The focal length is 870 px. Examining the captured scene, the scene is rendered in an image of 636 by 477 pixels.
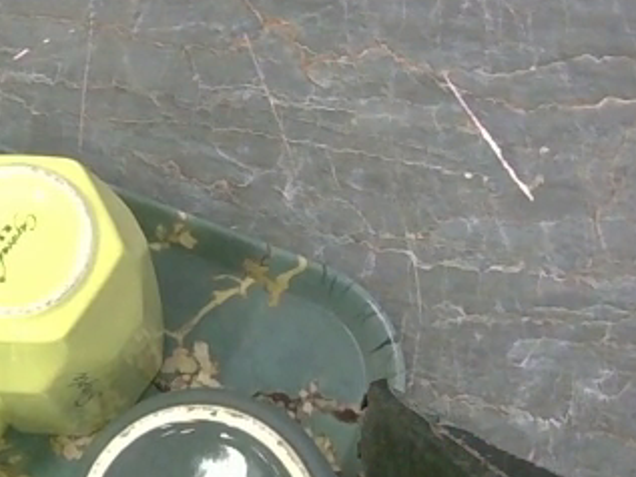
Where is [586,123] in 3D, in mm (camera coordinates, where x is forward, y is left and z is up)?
(413, -112, 48)

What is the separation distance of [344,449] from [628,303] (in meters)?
0.133

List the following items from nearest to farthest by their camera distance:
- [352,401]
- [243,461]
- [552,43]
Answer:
[243,461] → [352,401] → [552,43]

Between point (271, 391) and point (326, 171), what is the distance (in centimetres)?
10.1

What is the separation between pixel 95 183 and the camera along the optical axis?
254mm

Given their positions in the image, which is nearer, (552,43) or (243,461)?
(243,461)

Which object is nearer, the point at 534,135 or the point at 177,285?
the point at 177,285

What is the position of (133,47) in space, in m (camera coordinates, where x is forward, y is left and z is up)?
(0.395, 0.084, 0.088)

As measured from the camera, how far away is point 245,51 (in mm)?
402

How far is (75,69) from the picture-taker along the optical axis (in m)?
0.388

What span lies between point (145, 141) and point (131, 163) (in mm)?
12

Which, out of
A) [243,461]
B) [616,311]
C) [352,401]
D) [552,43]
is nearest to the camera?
[243,461]

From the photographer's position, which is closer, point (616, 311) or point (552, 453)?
point (552, 453)

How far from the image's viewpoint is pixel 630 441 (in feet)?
1.207

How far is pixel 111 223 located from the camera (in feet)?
0.813

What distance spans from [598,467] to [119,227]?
220 millimetres

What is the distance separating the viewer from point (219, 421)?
0.815ft

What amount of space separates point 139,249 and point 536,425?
18.5cm

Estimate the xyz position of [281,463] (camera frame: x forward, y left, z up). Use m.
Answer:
(0.244, 0.010, -0.063)

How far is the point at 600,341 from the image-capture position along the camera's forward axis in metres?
0.380

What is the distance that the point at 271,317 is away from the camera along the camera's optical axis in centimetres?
35.8

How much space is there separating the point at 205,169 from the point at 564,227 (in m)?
0.152

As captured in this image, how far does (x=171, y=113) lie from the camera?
38.7 centimetres
